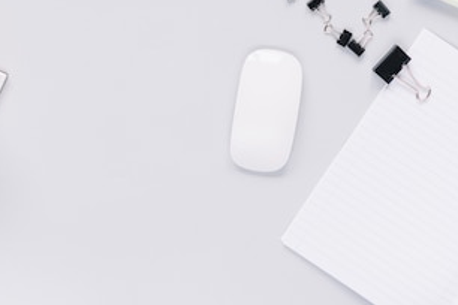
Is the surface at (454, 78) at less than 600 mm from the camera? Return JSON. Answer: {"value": false}
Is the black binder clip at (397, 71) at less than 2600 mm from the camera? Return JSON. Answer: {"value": true}
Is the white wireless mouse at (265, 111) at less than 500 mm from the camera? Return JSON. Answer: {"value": false}
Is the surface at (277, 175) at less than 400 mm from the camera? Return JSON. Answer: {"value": false}
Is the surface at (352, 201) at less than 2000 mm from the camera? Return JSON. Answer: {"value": true}
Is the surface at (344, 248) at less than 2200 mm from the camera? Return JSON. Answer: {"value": true}
